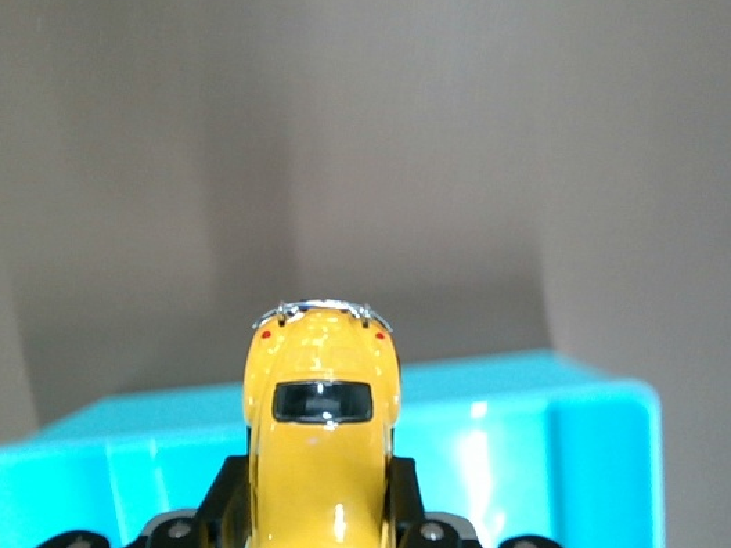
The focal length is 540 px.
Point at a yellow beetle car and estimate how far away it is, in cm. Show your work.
Position in the image: (321, 375)
Endpoints: (249, 462), (388, 462)
Apparent size = 388 − 249 = 139 px
Actual size ≈ 3.8 cm
Distance = focal length × actual size / apparent size = 540 × 3.8 / 139 = 14.8 cm
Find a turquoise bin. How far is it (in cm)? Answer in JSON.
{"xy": [530, 443], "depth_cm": 35.1}
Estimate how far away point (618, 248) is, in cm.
33.0
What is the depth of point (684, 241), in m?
0.329
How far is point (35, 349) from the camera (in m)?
0.337
